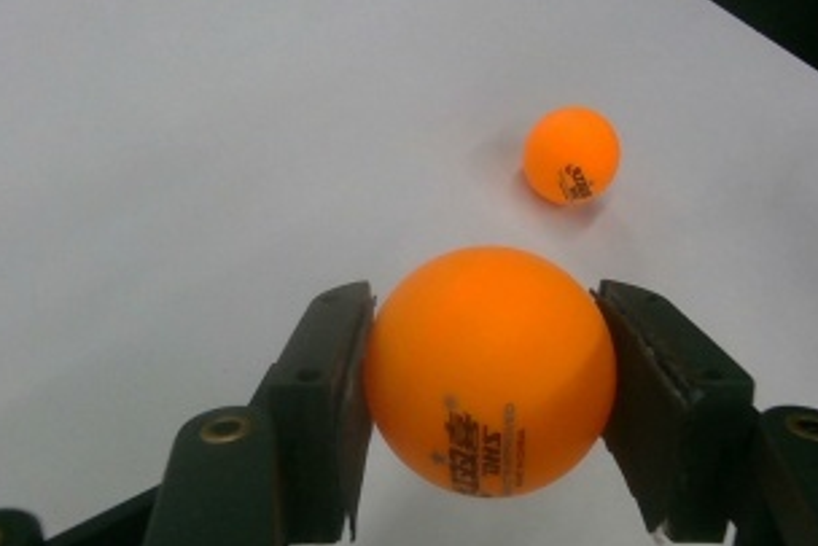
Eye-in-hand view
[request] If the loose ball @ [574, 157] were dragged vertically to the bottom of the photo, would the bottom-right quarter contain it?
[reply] Yes.
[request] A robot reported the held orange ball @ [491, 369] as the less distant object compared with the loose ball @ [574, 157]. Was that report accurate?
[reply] Yes.
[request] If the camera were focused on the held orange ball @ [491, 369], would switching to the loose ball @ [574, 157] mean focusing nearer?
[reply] No.
